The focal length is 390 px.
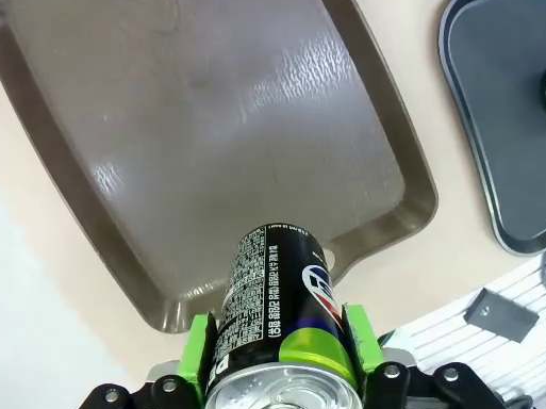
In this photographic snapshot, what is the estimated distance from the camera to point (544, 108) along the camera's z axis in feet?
0.970

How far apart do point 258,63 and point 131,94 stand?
10.9 centimetres

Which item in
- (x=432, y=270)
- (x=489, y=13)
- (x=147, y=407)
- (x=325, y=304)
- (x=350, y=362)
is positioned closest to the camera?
(x=147, y=407)

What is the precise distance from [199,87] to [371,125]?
0.143 m

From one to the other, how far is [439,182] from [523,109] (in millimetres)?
111

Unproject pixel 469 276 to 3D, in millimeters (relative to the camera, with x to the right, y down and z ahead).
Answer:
(202, 72, 356)

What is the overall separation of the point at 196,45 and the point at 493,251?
0.340 meters

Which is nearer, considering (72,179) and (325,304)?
(325,304)

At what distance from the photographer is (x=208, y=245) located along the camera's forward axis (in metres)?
0.346

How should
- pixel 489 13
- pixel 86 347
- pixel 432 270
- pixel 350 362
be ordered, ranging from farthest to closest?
pixel 86 347, pixel 432 270, pixel 489 13, pixel 350 362

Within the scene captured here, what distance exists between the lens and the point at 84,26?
27.9 cm

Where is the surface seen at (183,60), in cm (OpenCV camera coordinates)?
(-7.1, -11.6, 29.1)

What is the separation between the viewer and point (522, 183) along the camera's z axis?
1.055 ft

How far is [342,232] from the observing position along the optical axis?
0.338 metres

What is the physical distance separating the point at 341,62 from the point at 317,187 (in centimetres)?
10.6

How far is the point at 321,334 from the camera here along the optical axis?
14.3 centimetres

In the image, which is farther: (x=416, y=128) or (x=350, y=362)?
(x=416, y=128)

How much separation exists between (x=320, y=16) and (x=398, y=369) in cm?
25.8

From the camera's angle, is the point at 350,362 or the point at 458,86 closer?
the point at 350,362

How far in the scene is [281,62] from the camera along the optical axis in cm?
29.1

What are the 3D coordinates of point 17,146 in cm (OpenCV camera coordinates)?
(-25.2, -5.9, 32.0)

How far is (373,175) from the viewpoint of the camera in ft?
1.049

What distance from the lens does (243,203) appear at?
1.086ft
